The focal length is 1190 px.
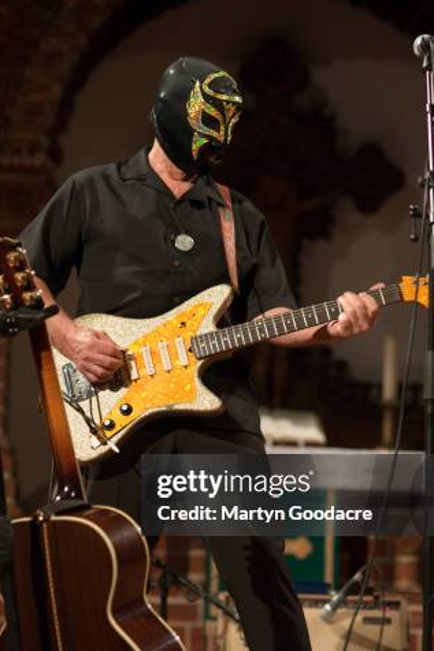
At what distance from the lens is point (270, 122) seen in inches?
264

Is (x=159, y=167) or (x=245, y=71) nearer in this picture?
(x=159, y=167)

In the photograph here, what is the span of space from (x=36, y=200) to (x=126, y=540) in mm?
4060

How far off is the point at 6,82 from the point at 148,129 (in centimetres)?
88

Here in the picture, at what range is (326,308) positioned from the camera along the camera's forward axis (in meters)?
3.00

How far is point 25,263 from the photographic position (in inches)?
103

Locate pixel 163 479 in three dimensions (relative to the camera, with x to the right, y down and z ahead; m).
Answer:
(-0.13, 0.37, 2.90)

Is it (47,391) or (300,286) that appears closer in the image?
(47,391)

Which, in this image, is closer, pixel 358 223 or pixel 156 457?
pixel 156 457

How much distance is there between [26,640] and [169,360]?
32.4 inches

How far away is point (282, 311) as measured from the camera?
3090 mm

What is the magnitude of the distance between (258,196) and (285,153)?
287 mm

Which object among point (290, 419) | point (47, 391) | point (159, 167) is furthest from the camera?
point (290, 419)

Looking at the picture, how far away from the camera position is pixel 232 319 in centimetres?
317

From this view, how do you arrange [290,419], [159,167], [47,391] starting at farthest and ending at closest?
[290,419] > [159,167] > [47,391]

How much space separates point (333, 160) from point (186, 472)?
4088 millimetres

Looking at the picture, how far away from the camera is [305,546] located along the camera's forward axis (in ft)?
18.6

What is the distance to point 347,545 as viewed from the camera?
621 cm

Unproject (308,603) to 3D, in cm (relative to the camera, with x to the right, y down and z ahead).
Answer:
(36, 108, 462)

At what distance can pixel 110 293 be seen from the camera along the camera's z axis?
308 centimetres

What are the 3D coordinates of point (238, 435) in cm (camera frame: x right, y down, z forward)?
(5, 27, 295)

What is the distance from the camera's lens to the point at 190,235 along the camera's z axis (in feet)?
10.3

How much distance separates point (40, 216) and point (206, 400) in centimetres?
68
